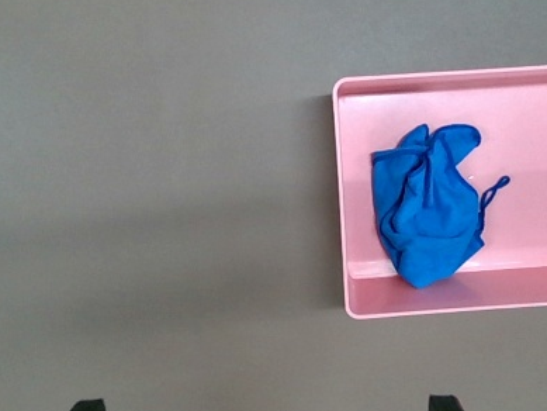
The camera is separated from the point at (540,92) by 23.2 inches.
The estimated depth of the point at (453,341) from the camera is 25.5 inches.
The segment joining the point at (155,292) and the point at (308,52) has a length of 13.0 inches.
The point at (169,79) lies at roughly 24.1 inches from the camera.
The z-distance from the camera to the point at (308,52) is 23.6 inches.
